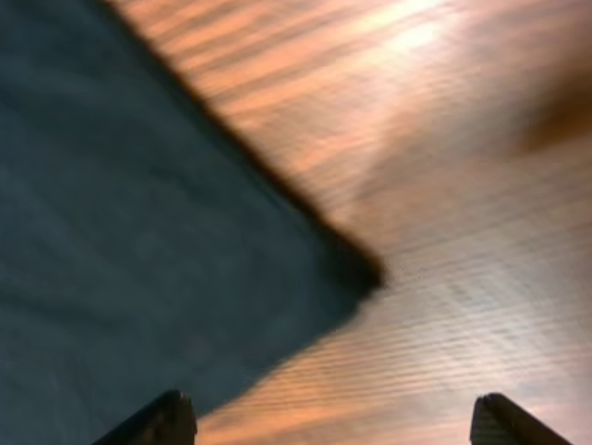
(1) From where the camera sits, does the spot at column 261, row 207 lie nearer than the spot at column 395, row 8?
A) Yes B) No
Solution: B)
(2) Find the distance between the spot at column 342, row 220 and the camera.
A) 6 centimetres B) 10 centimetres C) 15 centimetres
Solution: C)
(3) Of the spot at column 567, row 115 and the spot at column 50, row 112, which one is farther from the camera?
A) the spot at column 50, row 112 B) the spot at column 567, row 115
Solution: A)
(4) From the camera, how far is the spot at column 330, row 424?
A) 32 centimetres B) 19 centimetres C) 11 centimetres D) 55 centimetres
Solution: B)
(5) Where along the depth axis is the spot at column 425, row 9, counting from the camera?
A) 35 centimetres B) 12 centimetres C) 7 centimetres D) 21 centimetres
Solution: B)
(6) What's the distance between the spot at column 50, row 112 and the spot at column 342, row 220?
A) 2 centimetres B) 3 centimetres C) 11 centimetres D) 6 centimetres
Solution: C)
